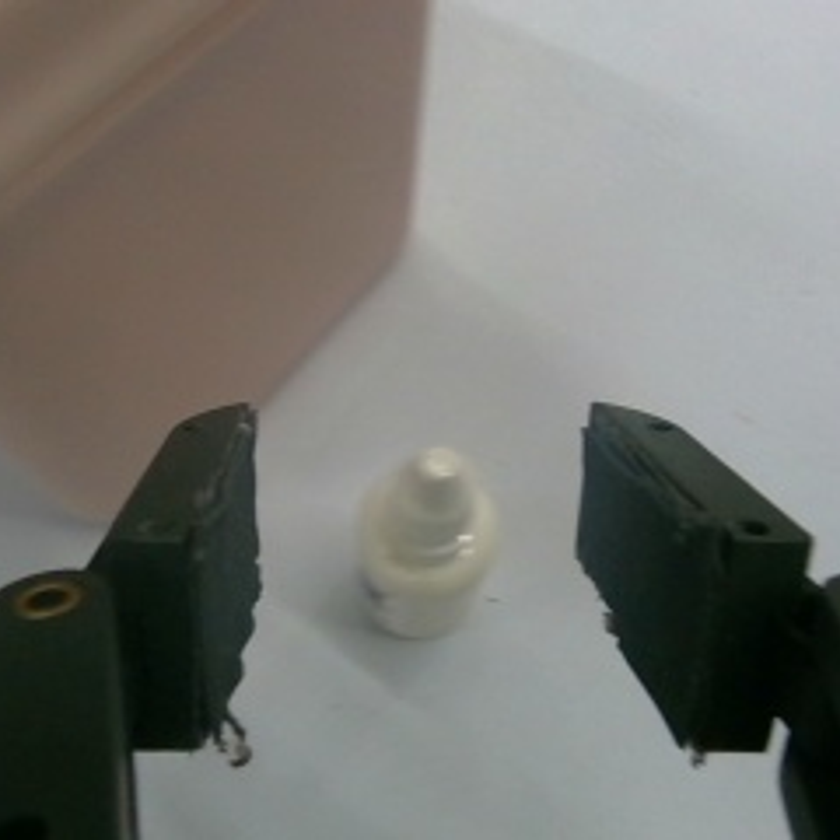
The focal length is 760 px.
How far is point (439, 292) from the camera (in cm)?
25.2
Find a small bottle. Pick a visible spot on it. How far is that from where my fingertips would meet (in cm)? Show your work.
Where the fingertips would meet: at (415, 463), depth ≈ 11.2 cm
Small bottle: at (425, 526), depth ≈ 15.5 cm
Ahead = object depth - fingertip depth = 15.5 - 11.2 = 4.3 cm
Right of the fingertips ≈ 0.5 cm
Down from the fingertips ≈ 1.5 cm
Total distance = √(ahead² + right² + down²) = √(4.3² + 0.5² + 1.5²) = 4.6 cm
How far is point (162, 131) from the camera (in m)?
0.13
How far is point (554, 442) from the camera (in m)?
0.23
